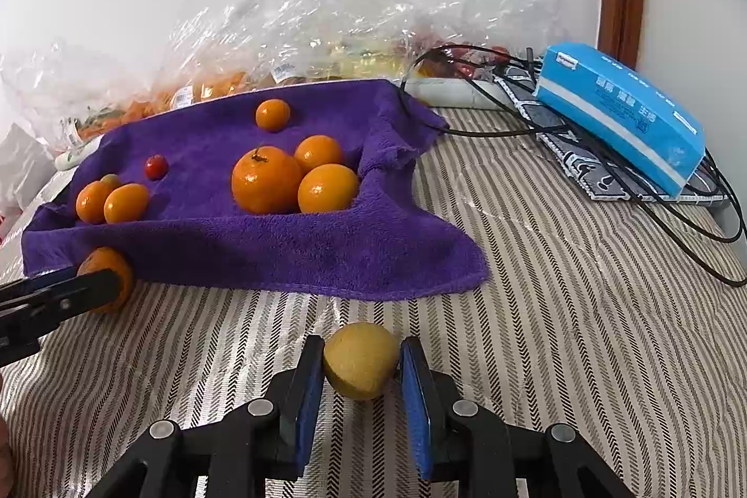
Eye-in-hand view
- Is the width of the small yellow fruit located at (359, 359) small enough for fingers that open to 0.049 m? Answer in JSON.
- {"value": true}
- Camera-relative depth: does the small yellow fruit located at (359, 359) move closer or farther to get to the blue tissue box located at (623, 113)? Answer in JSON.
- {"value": "farther"}
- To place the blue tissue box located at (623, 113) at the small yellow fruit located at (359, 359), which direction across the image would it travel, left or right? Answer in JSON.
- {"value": "left"}
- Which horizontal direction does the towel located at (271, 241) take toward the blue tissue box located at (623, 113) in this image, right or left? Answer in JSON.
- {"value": "right"}
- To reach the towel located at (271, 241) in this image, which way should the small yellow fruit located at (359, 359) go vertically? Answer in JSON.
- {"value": "up"}
